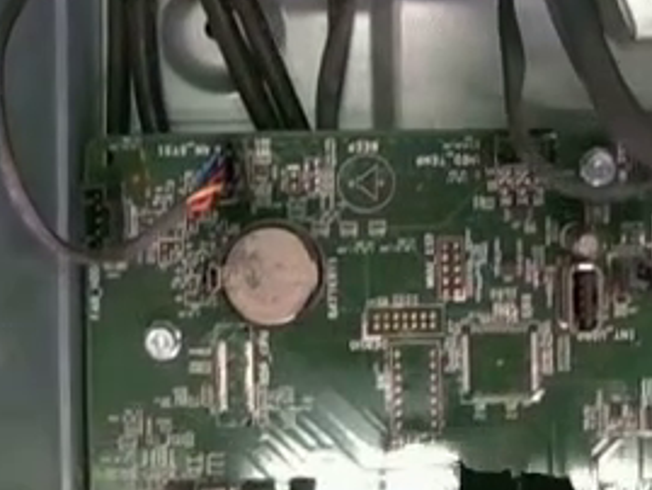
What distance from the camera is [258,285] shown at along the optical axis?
0.681ft

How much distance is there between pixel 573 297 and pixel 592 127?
3.9 centimetres

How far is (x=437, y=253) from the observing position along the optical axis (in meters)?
0.210

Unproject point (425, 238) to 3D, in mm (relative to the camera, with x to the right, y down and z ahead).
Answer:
(22, -2, 210)

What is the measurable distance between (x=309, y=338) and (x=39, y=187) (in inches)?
2.49

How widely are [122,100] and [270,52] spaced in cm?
3.5

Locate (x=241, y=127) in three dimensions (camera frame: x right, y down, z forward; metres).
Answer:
(-0.019, -0.028, 0.228)

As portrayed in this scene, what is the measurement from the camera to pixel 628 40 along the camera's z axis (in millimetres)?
126

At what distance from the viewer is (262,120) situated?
0.220 metres

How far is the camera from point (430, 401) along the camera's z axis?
0.213m

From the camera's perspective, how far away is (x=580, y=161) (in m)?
0.206

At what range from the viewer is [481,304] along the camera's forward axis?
211mm

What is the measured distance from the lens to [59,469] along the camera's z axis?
212 millimetres

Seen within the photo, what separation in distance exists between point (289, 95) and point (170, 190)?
0.034m

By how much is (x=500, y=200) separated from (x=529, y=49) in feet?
0.124

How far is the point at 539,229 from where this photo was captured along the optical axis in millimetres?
208

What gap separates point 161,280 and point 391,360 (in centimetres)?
5.3

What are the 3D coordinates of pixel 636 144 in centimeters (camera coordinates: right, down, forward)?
(5.2, -1.7, 15.6)
